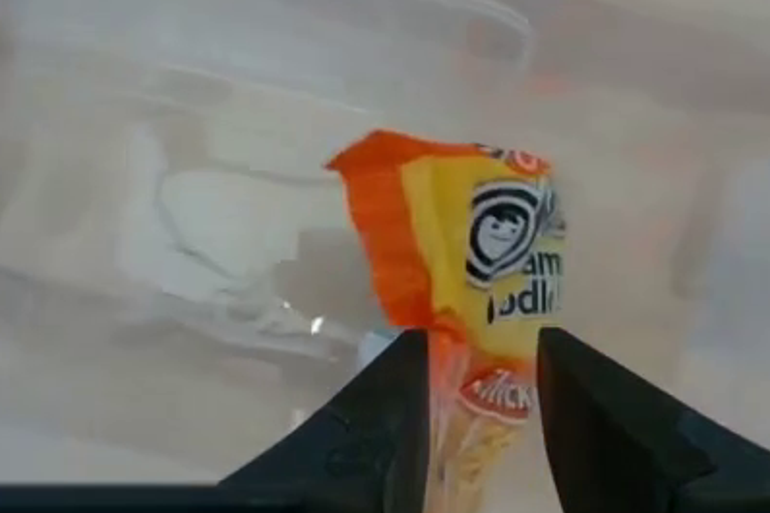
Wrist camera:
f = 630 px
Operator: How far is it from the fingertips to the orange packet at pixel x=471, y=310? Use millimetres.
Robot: Looks like 12 mm.
